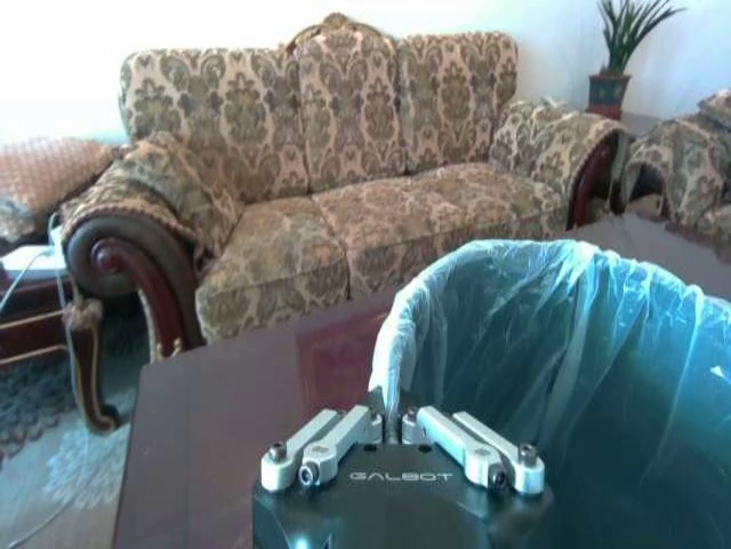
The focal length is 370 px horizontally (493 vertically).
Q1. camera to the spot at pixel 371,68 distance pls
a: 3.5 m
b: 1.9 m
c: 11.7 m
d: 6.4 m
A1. b

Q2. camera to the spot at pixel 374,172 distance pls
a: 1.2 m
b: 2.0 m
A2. b

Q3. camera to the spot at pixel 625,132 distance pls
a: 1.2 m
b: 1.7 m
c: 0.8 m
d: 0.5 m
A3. b

